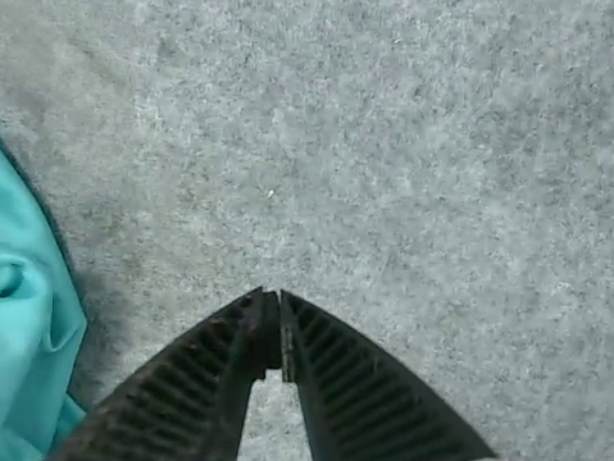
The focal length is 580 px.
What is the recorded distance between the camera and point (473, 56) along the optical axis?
0.722 feet

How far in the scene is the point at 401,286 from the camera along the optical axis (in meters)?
0.246

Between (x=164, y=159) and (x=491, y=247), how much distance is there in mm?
138

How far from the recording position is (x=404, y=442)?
8.8 cm

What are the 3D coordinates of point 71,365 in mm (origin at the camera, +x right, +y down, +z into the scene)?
(-102, 59, 255)

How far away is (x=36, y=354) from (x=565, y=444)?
234 millimetres

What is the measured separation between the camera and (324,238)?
0.242m

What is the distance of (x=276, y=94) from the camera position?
22.7 centimetres

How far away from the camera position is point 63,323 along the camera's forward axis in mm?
248

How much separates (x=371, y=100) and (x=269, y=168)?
48 mm

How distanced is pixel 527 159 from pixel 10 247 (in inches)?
8.33

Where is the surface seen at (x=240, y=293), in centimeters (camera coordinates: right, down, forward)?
(-2.9, 2.7, 25.1)

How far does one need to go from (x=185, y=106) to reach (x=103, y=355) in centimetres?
11.7

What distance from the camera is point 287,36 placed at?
22.1 centimetres

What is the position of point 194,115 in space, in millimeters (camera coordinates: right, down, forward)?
(-45, -45, 230)

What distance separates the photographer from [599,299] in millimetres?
244

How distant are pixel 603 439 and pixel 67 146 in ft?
0.866

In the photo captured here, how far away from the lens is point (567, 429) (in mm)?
262
